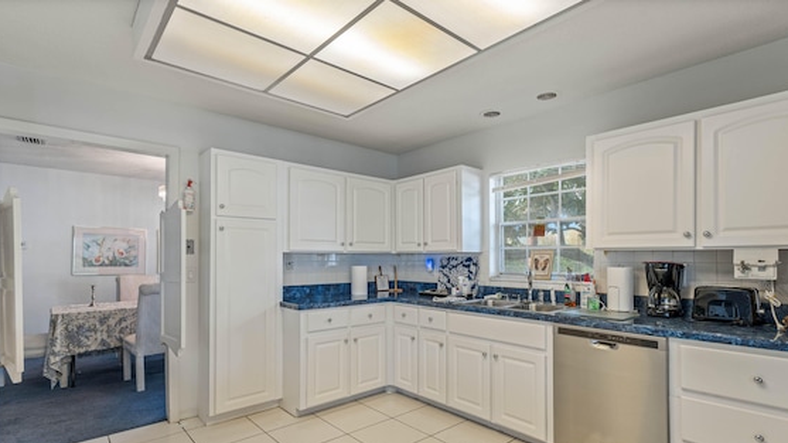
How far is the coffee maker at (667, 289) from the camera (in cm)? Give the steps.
Edge pixels: (665, 261), (665, 317)
True size ≈ 35.0 cm
Size in pixels = 317 − 261 = 56 px
Focal length ≈ 410 px
Depth = focal length × true size / size in pixels = 410 × 35.0 / 56 = 256.2 cm
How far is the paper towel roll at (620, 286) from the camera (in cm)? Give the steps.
Edge pixels: (620, 266), (620, 311)
True size ≈ 29.7 cm
Size in pixels = 311 − 266 = 45 px
Depth = focal length × true size / size in pixels = 410 × 29.7 / 45 = 270.6 cm
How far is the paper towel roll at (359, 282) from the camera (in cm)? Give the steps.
Edge pixels: (359, 265), (359, 300)
True size ≈ 35.3 cm
Size in pixels = 300 − 265 = 35 px
Depth = focal length × true size / size in pixels = 410 × 35.3 / 35 = 413.5 cm
